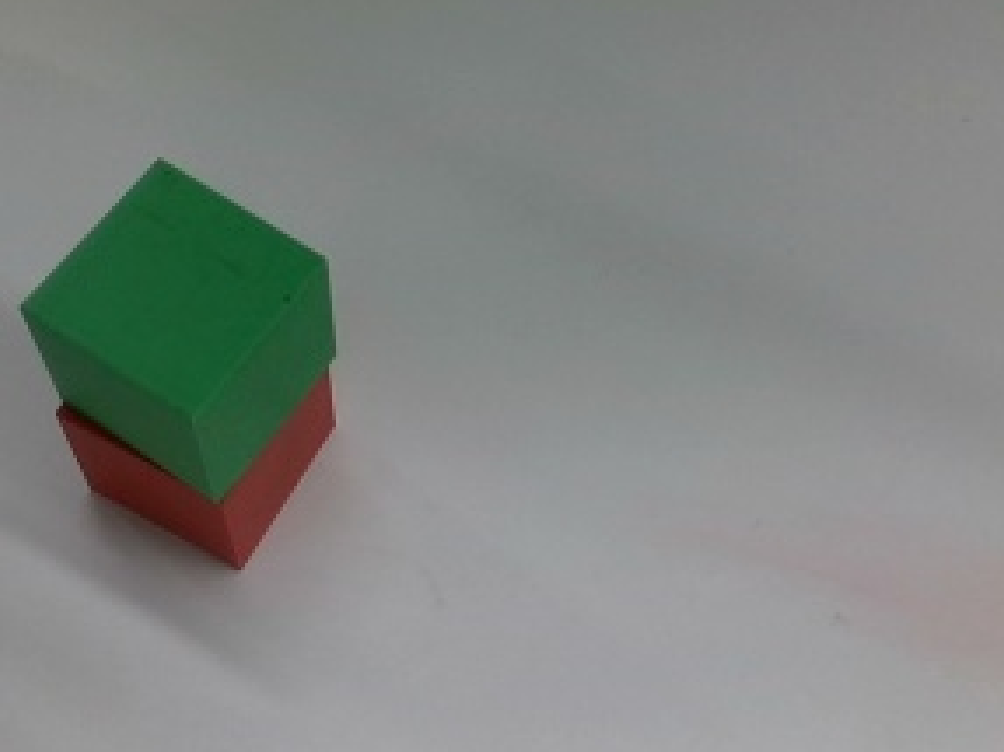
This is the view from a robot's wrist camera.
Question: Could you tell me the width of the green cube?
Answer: 6.7 cm

